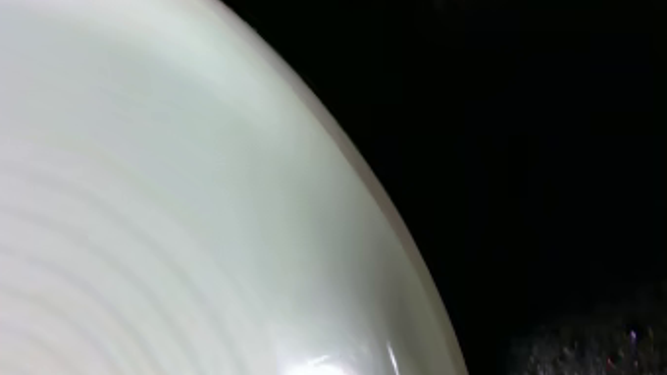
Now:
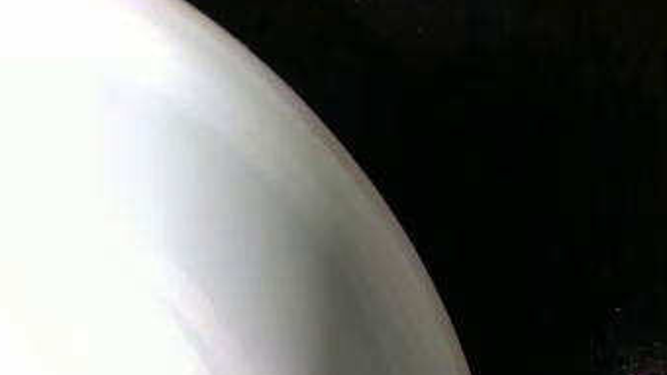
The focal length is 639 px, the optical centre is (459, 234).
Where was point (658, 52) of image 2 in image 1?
out of view
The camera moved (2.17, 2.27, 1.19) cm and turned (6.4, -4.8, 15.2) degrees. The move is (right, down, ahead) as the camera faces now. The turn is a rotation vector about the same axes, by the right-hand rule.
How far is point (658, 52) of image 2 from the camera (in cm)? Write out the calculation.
Match in image 1: out of view, so can't triangulate
Estimated depth ≈ 9.3 cm
